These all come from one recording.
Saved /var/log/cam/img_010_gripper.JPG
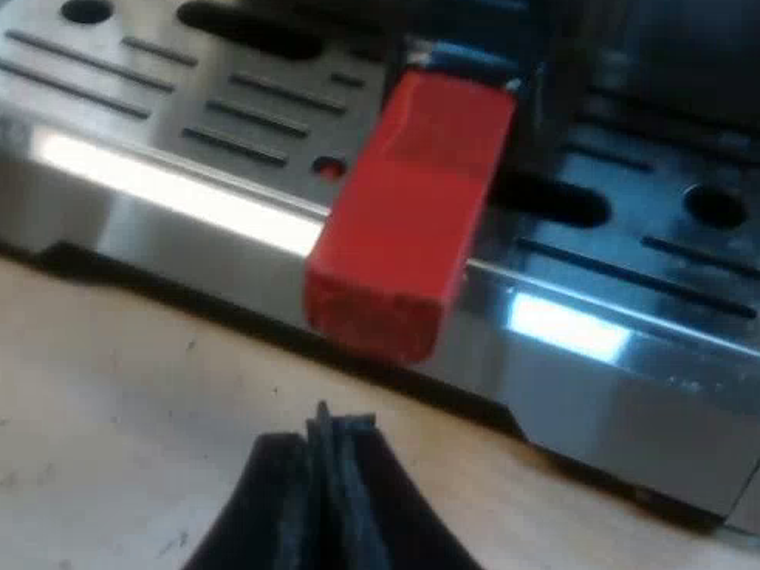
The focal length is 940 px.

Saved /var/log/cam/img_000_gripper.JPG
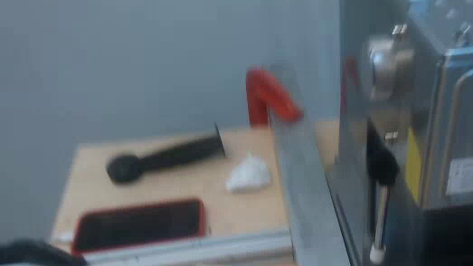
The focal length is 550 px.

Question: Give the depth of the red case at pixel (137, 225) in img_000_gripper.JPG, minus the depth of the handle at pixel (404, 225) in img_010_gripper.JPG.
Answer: 49.5 cm

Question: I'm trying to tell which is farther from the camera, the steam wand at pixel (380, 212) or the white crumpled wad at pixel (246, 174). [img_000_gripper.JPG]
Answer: The white crumpled wad

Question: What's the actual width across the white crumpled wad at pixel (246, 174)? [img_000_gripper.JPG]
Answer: Approximately 5.2 cm

